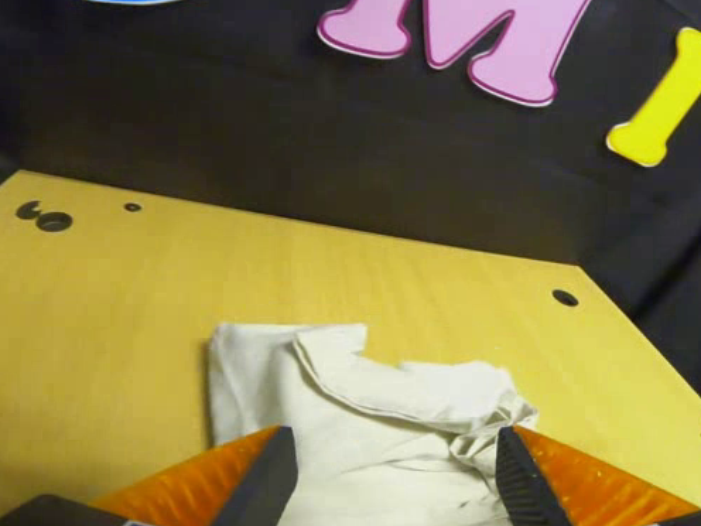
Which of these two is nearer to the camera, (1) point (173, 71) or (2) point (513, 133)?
(1) point (173, 71)

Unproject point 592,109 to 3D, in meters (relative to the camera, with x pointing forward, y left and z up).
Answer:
(0.582, -0.367, 0.265)

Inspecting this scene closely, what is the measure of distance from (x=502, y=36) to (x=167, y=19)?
0.425 meters

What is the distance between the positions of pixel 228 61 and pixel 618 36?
0.540 metres

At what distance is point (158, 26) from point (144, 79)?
0.080m

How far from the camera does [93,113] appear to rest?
0.507 m

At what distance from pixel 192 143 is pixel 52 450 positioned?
1.508 feet

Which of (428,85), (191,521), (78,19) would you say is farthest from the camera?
(428,85)

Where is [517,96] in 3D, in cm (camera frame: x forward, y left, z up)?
(56.6, -23.3, 26.6)

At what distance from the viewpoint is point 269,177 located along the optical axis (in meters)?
0.631

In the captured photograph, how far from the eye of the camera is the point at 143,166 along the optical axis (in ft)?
1.939

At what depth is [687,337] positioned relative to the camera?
81.2 cm

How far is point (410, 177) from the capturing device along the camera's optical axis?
65.8 cm

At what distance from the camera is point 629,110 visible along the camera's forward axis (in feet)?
1.911

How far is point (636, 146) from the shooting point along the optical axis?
2.011ft

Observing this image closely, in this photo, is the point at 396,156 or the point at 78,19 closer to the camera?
the point at 78,19

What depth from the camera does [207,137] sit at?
22.30 inches
